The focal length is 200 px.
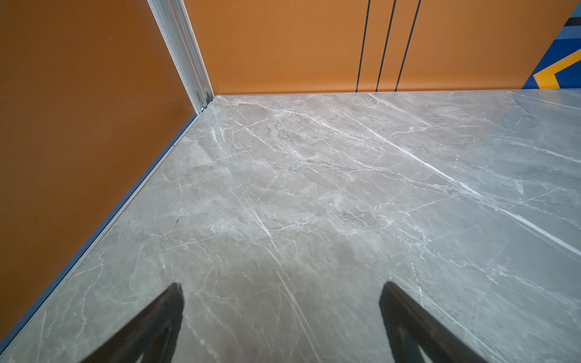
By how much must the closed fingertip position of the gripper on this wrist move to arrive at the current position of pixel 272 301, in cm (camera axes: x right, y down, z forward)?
(-0.8, 4.2, 6.9)

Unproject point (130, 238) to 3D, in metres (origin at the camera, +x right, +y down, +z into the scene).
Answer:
(-0.165, 0.061, 0.219)

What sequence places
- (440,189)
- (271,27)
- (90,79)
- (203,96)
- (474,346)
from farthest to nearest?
1. (203,96)
2. (271,27)
3. (90,79)
4. (440,189)
5. (474,346)

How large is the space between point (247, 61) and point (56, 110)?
0.302 metres

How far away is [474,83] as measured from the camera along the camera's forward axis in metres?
0.367

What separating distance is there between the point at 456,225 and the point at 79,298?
350mm

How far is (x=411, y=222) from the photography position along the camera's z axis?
0.195 metres

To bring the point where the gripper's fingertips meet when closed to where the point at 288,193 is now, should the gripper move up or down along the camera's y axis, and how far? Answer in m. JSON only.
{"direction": "up", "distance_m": 0.034}

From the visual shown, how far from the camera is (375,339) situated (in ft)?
0.462

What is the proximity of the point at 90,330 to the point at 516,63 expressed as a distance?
0.639m

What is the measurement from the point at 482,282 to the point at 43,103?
44.7 centimetres

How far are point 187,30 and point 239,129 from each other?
0.743 feet

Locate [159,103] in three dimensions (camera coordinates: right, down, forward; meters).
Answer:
(-0.228, -0.127, 0.373)

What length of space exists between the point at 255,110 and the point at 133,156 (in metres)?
0.213

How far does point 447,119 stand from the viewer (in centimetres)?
29.4

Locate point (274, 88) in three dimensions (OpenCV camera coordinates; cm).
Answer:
(-2.0, -18.2, 44.3)

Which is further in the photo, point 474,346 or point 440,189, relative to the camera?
point 440,189

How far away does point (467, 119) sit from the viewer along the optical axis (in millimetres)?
287

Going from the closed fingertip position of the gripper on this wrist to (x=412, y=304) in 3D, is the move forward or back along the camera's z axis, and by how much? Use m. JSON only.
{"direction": "back", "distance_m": 0.017}

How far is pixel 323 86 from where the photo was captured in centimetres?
42.0

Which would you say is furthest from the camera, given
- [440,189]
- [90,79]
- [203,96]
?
[203,96]

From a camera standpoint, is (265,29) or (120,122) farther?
(265,29)

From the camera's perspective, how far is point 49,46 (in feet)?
0.736

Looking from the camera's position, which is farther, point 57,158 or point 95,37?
point 95,37

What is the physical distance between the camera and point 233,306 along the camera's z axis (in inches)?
6.48

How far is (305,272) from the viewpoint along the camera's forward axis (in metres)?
0.176

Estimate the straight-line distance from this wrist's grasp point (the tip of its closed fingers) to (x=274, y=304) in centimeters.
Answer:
8.1
